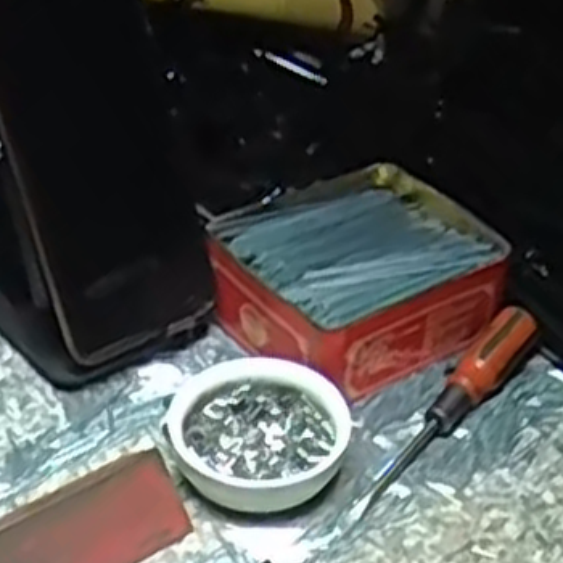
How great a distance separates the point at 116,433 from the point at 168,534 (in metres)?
0.064

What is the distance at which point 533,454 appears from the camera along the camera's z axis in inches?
19.19

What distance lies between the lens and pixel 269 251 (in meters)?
0.531

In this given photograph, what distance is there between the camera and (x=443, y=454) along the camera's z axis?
0.483 m

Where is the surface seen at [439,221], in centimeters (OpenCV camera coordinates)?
(8.1, -3.1, 57.1)

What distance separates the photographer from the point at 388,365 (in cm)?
51.8

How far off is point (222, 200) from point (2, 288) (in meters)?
0.120

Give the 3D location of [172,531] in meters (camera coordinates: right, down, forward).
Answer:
(-0.042, 0.097, 0.435)

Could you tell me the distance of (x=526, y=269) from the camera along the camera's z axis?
1.856 ft

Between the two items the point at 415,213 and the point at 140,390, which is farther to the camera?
the point at 415,213

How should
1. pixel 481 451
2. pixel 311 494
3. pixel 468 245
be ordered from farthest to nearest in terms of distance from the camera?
pixel 468 245 → pixel 481 451 → pixel 311 494

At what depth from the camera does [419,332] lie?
1.677ft

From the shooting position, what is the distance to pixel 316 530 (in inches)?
17.52

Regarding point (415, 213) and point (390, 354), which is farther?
point (415, 213)

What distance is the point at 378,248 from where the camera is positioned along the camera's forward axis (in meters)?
0.547

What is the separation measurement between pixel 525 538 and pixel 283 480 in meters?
0.102

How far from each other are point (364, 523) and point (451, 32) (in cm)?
35.7

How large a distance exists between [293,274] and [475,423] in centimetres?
10.8

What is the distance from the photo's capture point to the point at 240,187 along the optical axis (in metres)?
0.589

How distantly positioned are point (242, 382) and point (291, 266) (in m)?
0.068

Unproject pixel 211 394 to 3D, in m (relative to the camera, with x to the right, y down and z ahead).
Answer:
(-0.030, 0.049, 0.483)

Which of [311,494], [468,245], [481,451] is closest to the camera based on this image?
[311,494]

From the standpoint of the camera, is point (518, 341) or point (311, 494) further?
point (518, 341)
